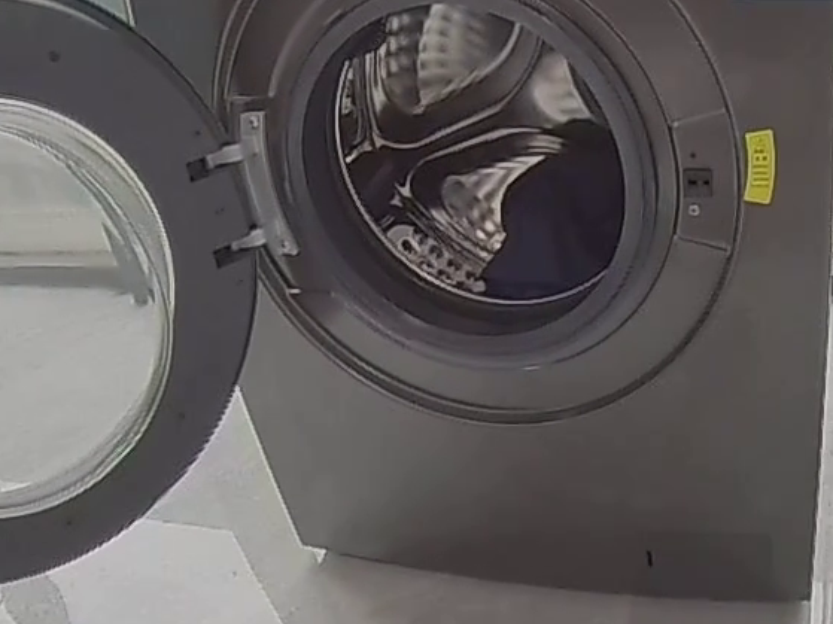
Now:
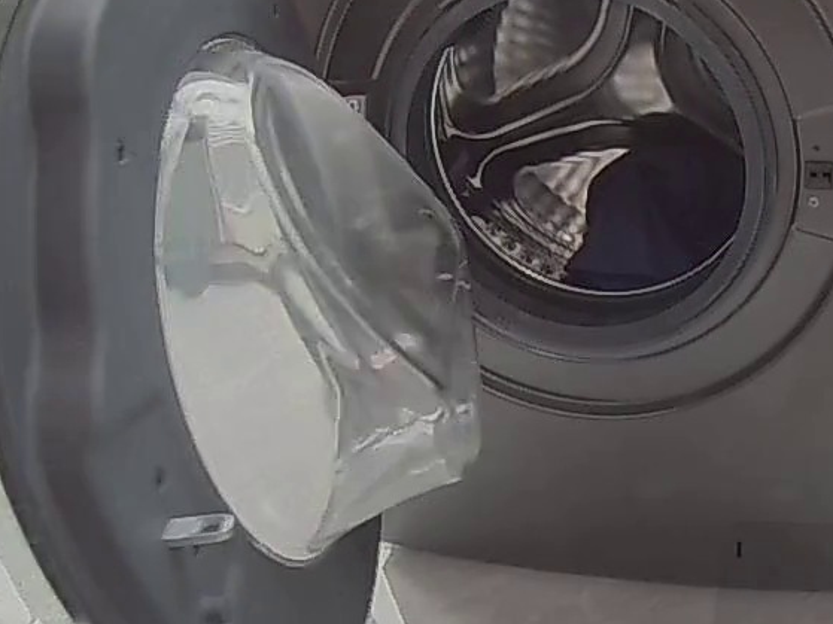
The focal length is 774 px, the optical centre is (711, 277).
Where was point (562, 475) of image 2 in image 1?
[473, 482]
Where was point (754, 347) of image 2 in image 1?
[647, 356]
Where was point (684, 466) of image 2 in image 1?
[589, 475]
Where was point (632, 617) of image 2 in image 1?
out of view
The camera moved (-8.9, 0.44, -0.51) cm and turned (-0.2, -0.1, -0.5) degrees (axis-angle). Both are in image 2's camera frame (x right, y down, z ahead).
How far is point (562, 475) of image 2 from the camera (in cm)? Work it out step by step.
Match in image 1: (473, 482)
Lens distortion: too large to triangulate
Depth by eye ≈ 74.0 cm
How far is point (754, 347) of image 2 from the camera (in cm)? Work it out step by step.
Match in image 1: (647, 356)
Lens distortion: small
Without the rotation = (647, 356) rotated by (0.2, 0.1, 0.5) degrees = (648, 353)
Shift in x = 648 - 754 = -106 px
Pixels from centre = 648 - 711 = -63 px
Depth = (focal length × move right - pixels from centre × move ahead) / shift = (774 × (-8.9) - (-63) × (-0.51)) / (-106) = (-6888.6 - 32.13) / (-106) = -6920.73 / (-106) = 65.3 cm
